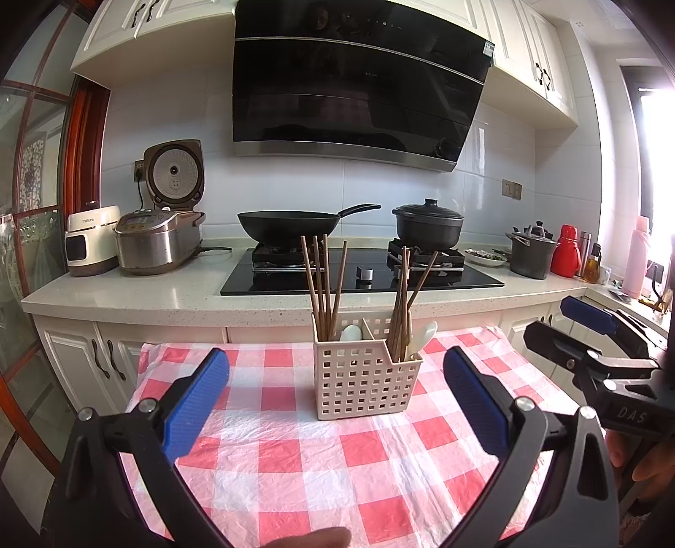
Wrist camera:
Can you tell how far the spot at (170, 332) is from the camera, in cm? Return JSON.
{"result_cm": 48.2}
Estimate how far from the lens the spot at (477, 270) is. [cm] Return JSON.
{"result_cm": 81.9}
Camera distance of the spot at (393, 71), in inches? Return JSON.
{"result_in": 25.9}
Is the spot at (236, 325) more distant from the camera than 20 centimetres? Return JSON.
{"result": true}
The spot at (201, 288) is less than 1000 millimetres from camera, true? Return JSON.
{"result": true}
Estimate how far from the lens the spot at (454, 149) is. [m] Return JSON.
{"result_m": 0.908}
